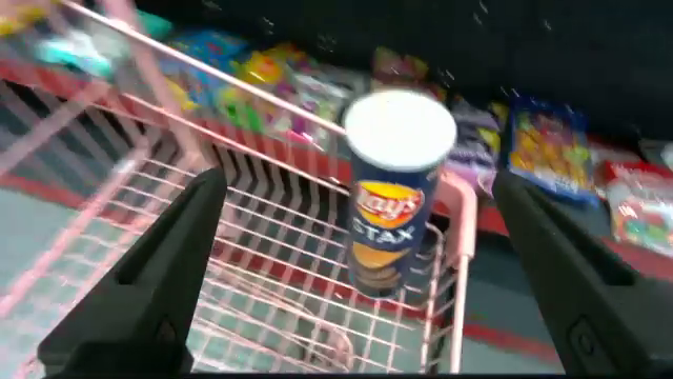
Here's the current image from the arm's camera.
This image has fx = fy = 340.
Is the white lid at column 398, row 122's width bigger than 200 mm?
Nope
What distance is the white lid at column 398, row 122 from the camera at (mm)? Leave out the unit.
234
